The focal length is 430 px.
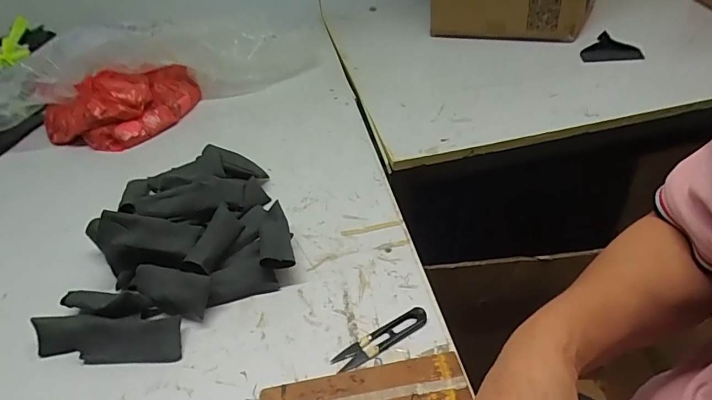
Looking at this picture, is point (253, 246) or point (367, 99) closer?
point (253, 246)

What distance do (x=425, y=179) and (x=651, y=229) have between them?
0.419m

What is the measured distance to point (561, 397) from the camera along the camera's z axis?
206 mm

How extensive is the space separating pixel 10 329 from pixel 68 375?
12.3 cm

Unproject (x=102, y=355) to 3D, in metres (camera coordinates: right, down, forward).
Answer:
(-0.256, 0.157, 0.436)

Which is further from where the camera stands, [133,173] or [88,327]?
[133,173]

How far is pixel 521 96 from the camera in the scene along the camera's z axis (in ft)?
3.005

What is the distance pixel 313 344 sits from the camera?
427 millimetres

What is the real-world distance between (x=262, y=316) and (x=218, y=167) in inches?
10.25

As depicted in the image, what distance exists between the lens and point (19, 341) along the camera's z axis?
18.63 inches

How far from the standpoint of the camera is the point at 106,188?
69.9cm

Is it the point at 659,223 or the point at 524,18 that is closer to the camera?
the point at 659,223

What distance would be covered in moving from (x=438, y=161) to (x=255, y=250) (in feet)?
1.035

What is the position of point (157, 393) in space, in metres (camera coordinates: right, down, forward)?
(-0.186, 0.181, 0.404)

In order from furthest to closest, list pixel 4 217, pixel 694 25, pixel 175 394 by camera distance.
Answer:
pixel 694 25 > pixel 4 217 > pixel 175 394

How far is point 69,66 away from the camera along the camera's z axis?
0.899 metres

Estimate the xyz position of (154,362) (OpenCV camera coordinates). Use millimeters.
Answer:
(-200, 162, 429)

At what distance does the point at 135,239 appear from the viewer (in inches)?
19.22

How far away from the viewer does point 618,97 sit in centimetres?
100.0

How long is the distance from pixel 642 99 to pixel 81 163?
1.229m

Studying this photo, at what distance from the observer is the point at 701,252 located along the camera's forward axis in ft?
0.941

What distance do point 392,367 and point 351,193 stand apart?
281 mm

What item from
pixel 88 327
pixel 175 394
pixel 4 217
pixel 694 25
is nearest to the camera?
pixel 175 394
